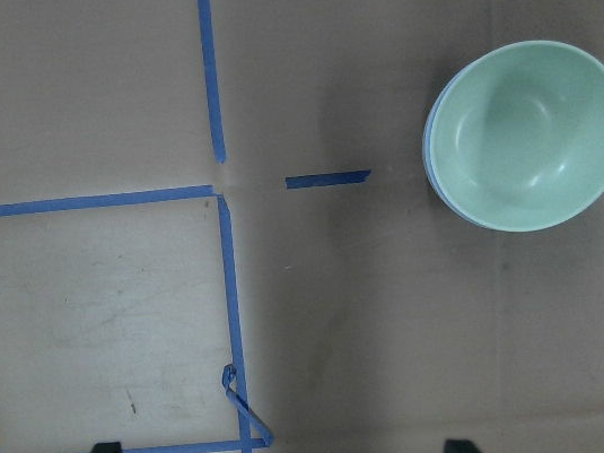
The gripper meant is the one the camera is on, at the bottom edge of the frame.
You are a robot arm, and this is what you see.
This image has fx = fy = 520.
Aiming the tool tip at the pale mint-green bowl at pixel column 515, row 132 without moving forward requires 0.21 meters to the right and 0.13 meters up.
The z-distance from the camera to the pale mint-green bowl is 0.44 meters.
